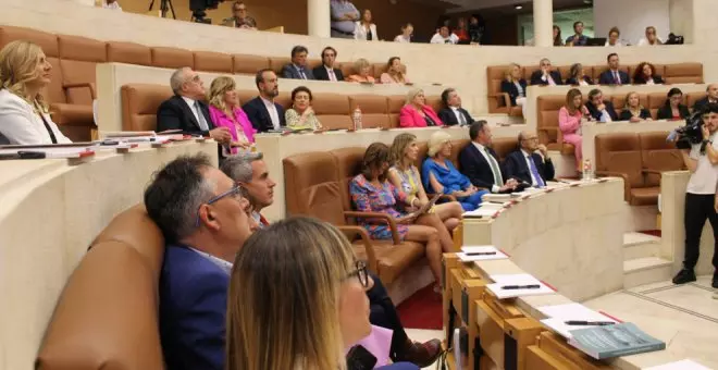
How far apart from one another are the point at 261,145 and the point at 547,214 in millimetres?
1732

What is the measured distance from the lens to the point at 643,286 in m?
4.89

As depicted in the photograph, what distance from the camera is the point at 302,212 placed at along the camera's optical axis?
3.37 m

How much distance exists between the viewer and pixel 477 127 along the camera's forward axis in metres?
4.99

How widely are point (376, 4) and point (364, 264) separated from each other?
1229cm

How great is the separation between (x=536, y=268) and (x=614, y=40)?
7233 millimetres

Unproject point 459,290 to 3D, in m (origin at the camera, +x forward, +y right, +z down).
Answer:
(2.04, 0.30, 0.31)

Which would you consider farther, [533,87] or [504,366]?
[533,87]

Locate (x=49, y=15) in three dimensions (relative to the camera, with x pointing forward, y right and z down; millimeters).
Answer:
(5102, -2282, -1247)

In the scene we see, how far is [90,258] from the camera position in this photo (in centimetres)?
102

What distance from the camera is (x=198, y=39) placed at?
657cm

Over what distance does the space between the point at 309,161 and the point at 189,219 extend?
6.62 feet

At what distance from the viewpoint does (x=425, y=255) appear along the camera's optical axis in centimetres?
376

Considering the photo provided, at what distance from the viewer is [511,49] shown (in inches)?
369

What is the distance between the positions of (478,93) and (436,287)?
231 inches

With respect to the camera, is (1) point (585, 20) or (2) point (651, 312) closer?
(2) point (651, 312)

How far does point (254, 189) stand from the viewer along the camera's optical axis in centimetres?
246

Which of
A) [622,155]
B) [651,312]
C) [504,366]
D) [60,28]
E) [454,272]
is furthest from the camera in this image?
[622,155]

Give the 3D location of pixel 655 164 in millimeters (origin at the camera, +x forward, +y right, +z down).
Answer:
(6215, 2663, -181)

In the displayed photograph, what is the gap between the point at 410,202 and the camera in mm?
4070

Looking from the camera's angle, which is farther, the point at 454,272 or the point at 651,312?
the point at 651,312

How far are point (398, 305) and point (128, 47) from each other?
9.86 feet

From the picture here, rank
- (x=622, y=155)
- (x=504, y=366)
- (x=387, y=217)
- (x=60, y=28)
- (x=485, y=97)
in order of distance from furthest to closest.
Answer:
(x=485, y=97) > (x=622, y=155) > (x=60, y=28) > (x=387, y=217) > (x=504, y=366)
